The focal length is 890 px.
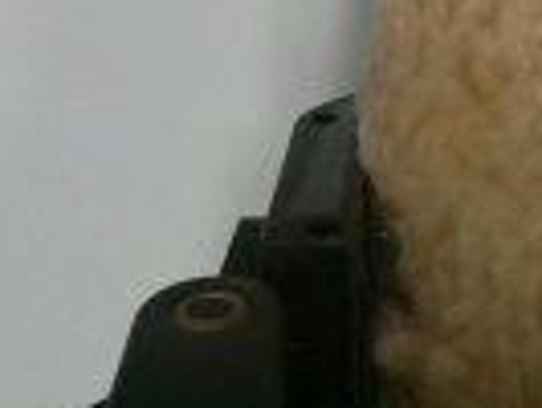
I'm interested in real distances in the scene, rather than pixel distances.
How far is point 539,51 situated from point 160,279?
16.5cm

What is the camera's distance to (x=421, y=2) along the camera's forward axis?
3.08 inches

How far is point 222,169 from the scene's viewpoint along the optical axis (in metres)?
0.226

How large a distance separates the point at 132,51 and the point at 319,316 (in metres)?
0.176

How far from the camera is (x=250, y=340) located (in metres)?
0.072

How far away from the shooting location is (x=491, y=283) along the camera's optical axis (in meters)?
0.076

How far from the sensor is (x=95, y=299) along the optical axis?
0.236 m

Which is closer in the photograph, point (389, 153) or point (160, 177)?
point (389, 153)

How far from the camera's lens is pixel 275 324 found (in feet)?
0.241

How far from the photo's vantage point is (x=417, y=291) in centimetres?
7.9

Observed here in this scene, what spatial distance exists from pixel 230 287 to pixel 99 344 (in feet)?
0.531

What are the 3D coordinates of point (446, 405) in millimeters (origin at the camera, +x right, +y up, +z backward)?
(16, -18, -78)

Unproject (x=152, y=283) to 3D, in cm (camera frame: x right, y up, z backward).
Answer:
(-2.8, -1.9, -22.9)

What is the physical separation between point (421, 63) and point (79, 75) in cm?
18.4

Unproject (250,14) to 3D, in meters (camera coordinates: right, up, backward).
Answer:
(-0.005, 0.049, -0.230)

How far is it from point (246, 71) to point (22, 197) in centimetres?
7.2

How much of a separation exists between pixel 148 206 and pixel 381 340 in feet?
0.518

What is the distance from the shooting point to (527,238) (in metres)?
0.075

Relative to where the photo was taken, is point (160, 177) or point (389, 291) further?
point (160, 177)

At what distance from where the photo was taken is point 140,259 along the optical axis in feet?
0.761
